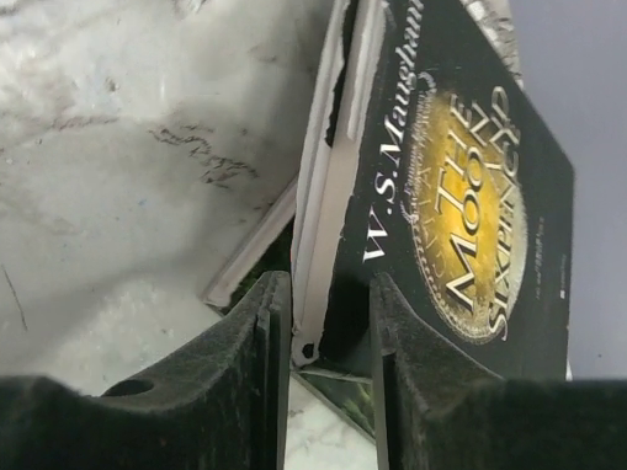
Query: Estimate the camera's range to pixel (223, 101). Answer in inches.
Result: 7.4 in
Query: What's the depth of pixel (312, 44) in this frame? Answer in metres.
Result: 0.208 m
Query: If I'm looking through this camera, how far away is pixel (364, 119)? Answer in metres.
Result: 0.156 m
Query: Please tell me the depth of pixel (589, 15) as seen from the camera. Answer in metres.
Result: 0.290 m
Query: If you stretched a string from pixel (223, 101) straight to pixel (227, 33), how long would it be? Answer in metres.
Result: 0.023 m
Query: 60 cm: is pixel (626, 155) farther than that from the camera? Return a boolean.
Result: False
